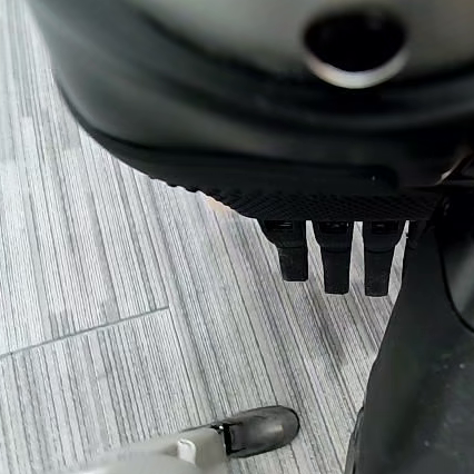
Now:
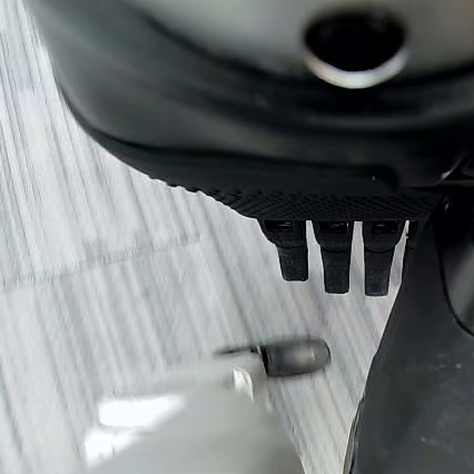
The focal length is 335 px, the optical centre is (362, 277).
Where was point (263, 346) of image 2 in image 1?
[226, 423]
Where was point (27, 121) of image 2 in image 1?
[6, 192]
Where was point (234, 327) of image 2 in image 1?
[198, 404]
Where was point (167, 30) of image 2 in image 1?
on the gripper
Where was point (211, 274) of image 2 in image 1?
[178, 344]
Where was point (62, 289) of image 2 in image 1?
[24, 365]
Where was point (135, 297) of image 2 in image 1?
[96, 372]
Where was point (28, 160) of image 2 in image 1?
[3, 231]
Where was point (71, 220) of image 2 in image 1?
[40, 291]
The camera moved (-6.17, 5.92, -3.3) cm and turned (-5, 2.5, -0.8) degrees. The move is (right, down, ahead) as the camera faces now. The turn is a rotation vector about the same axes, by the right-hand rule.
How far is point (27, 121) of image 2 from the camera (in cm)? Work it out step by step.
In image 1: (6, 192)
Lens distortion: too large to triangulate
Estimated depth ≈ 53.8 cm
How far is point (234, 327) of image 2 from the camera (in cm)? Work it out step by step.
In image 1: (198, 404)
Lens distortion: small
Without the rotation = (198, 404) rotated by (5, -2.5, 0.8) degrees = (183, 372)
Shift in x = 183 − 234 = -51 px
Pixels from centre = 183 − 362 = -179 px
Depth = (focal length × move right − pixels from centre × move ahead) ÷ shift = (335 × (-6.17) − (-179) × (-3.3)) ÷ (-51) = (-2066.95 − 590.7) ÷ (-51) = -2657.65 ÷ (-51) = 52.1 cm
